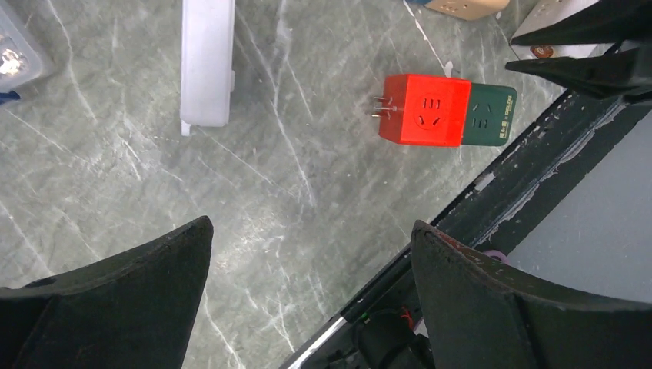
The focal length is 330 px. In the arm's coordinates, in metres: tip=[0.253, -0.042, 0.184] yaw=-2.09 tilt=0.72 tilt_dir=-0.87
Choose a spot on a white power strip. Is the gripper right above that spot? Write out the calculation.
White power strip: at (209, 14)
Spot straight below the gripper: (264, 164)
Error right in the image ≈ -0.041 m
Error up in the image ≈ 0.107 m
Image right, in the arm's axes = (cos(yaw), sin(yaw)) = (cos(-2.09), sin(-2.09)) = (-0.496, -0.868)
Image up, in the arm's axes = (-sin(yaw), cos(yaw)) = (0.868, -0.496)
Move = error right × image right + error up × image up = -0.041 × (-0.496, -0.868) + 0.107 × (0.868, -0.496) = (0.113, -0.017) m
Target = tip + move = (0.253, -0.042) + (0.113, -0.017) = (0.366, -0.059) m
Length of the move = √(0.113² + (-0.017)²) = 0.114 m
Lined up (within 0.02 m)? 0.114 ≥ 0.02, so no
